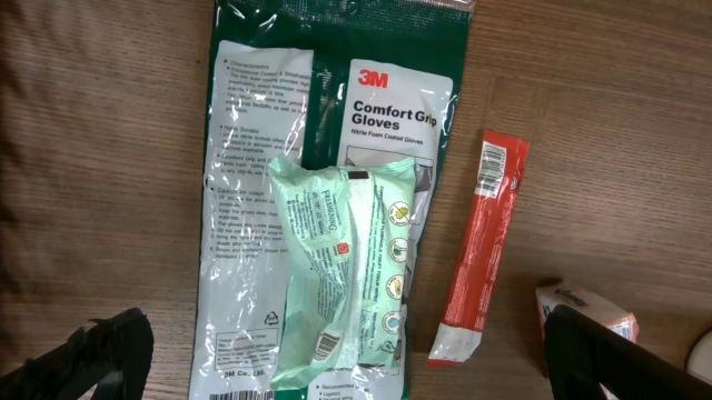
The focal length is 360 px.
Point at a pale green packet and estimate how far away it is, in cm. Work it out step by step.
Position in the image: (342, 203)
Endpoints: (342, 167), (342, 367)
Apparent size = 367 - 167 = 200 px
True size ≈ 10.9 cm
Depth = focal length × true size / apparent size = 360 × 10.9 / 200 = 19.6 cm
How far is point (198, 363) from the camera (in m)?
0.199
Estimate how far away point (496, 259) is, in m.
0.224
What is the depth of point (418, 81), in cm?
20.4
